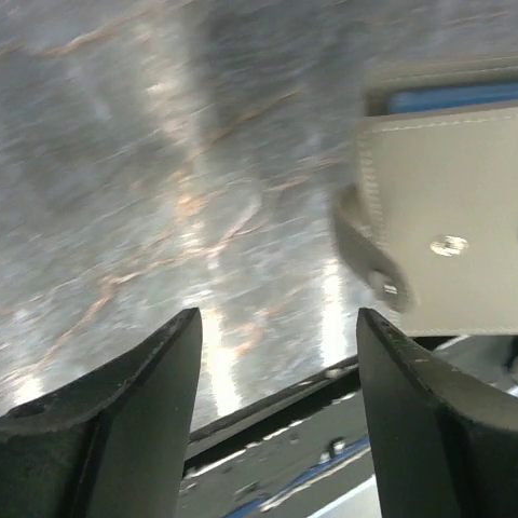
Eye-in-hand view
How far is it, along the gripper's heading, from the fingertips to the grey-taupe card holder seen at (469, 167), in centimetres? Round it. 2 centimetres
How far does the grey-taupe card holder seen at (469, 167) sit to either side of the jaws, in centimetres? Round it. 5 centimetres right
